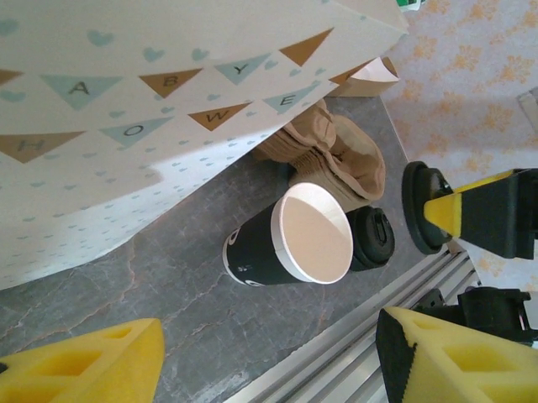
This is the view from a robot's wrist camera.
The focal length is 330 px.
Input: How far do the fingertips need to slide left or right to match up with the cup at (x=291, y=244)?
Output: 0.017 meters right
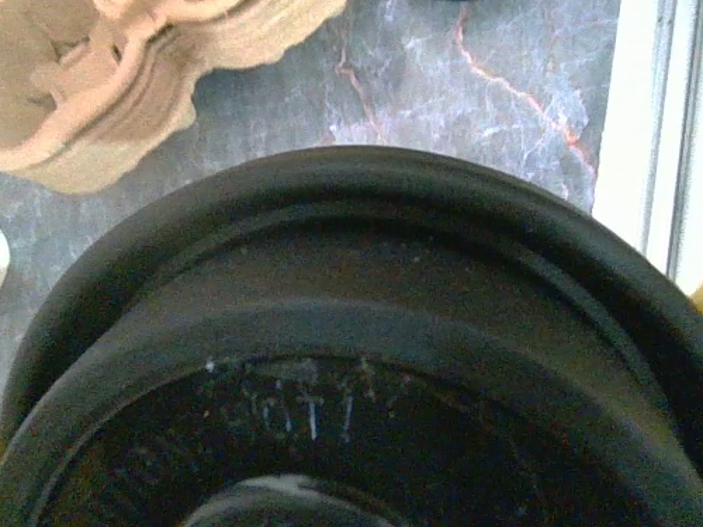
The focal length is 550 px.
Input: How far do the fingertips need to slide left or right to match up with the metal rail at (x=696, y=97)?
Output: 0.162 meters right
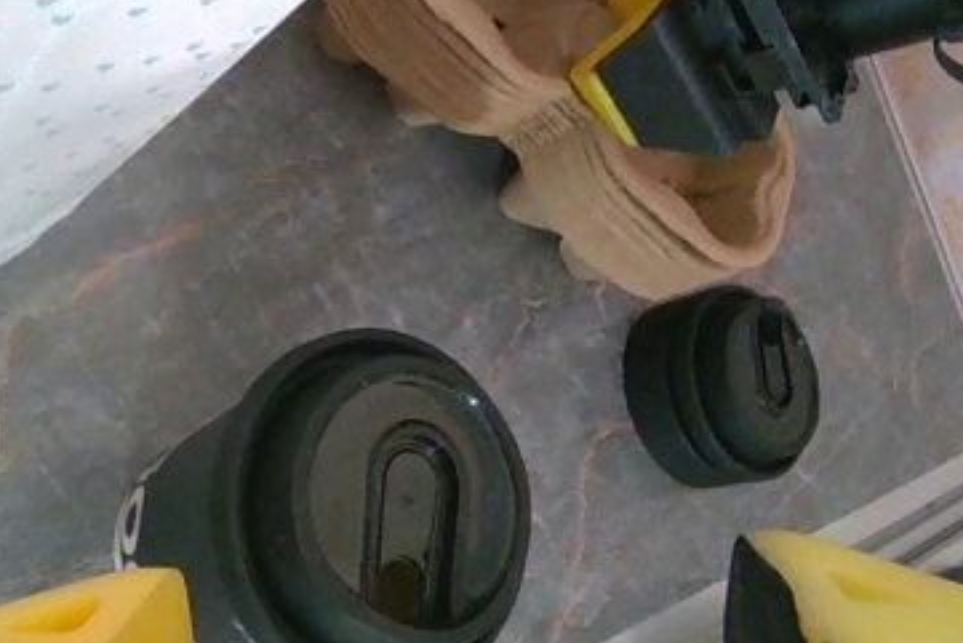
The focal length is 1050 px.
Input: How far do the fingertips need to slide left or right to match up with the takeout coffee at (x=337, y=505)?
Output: 0.027 meters left
